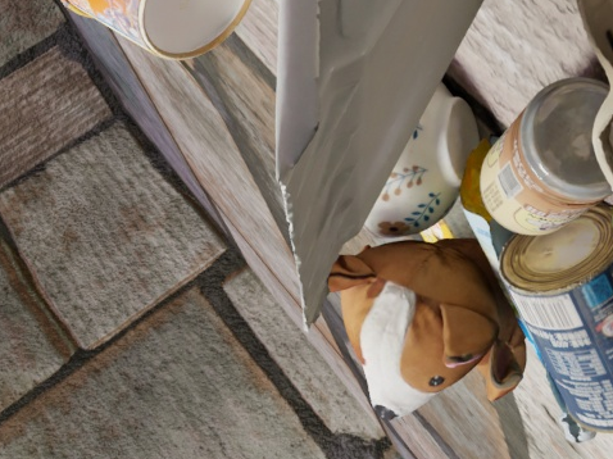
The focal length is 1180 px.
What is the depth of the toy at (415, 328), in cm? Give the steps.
Endpoints: (433, 241), (492, 400)
Physical size ≈ 10.9 cm
Size in pixels = √((492 - 433)² + (400 - 241)²) = 170 px
Distance from the camera = focal length × physical size / size in pixels = 1180 × 10.9 / 170 = 75.7 cm
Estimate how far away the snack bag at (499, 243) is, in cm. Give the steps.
Endpoints: (471, 151), (575, 443)
Physical size ≈ 19.4 cm
Size in pixels = √((575 - 471)² + (443 - 151)²) = 310 px
Distance from the camera = focal length × physical size / size in pixels = 1180 × 19.4 / 310 = 73.8 cm
